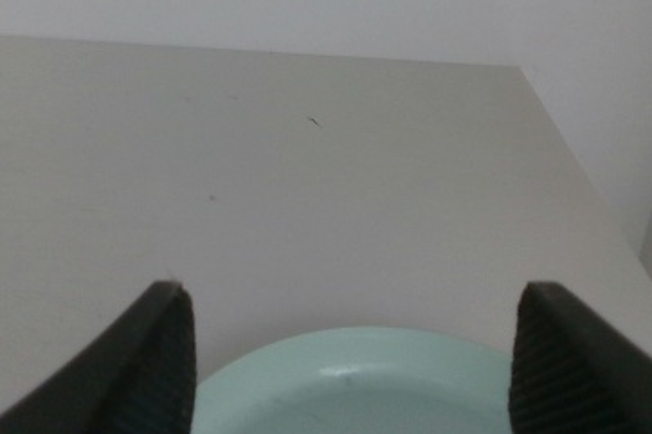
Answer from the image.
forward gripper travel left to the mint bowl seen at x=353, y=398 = 16.8 cm
